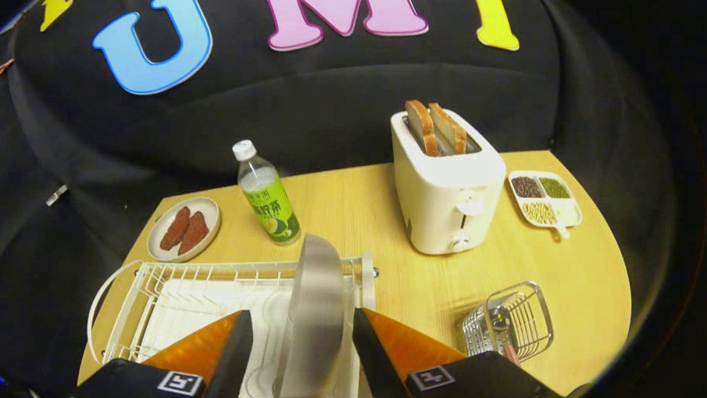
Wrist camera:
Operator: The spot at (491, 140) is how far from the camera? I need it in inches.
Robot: ~25.5 in
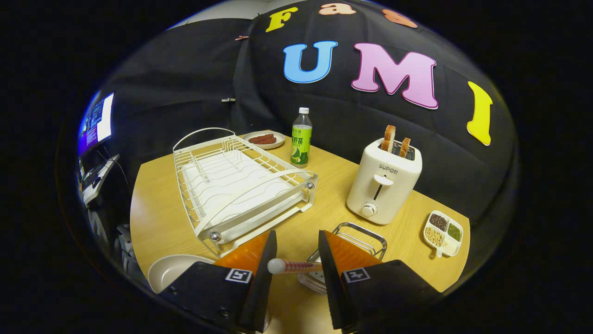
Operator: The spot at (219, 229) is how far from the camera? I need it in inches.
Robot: ~7.0 in
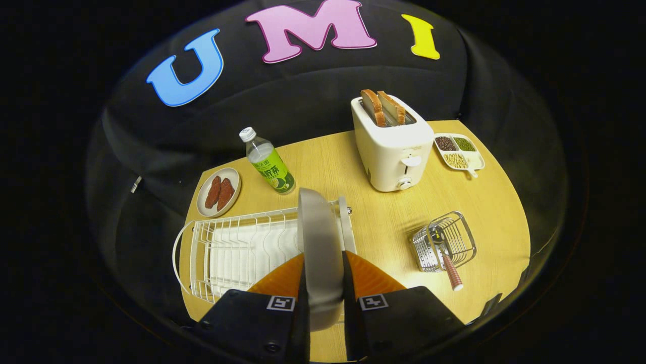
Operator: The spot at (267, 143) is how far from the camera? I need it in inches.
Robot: ~11.9 in
